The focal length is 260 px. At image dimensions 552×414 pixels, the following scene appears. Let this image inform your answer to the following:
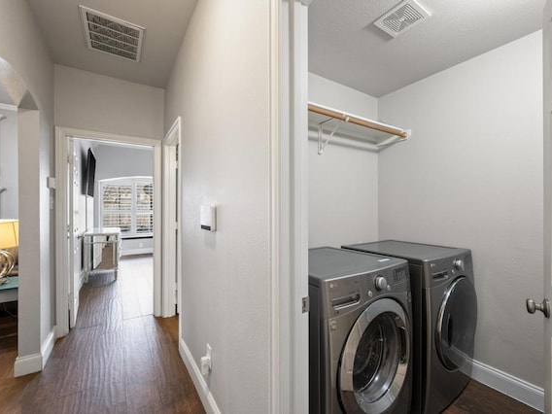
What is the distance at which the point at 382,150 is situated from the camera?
8.40 ft

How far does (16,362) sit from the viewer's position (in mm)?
1965

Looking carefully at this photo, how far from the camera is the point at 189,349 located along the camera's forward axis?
2.01 m

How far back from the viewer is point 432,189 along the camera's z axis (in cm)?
217

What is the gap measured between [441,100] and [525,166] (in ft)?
2.64

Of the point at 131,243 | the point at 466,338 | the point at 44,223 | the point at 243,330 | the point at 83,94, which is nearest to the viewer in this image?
the point at 243,330

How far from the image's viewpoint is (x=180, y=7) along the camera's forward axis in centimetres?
178

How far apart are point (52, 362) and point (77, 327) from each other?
2.08 feet

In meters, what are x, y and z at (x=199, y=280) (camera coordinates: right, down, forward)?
(-0.49, 0.48, 1.75)

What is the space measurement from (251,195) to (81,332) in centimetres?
268

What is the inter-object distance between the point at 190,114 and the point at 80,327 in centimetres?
245

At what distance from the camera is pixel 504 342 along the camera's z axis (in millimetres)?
1762

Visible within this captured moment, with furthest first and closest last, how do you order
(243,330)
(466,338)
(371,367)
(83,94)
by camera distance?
1. (83,94)
2. (466,338)
3. (371,367)
4. (243,330)

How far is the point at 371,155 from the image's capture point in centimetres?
256

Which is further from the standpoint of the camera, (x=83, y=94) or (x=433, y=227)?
(x=83, y=94)

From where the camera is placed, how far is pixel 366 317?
1160 mm

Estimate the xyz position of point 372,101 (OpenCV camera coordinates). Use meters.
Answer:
(0.97, -1.06, 2.61)

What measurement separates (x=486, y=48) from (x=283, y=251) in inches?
84.3

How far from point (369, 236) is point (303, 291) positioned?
1816 mm

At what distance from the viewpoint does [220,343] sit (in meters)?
1.40

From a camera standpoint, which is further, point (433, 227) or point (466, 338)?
point (433, 227)

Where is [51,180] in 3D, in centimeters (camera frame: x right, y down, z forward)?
(-187, -22, 228)

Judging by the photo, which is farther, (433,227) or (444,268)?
(433,227)
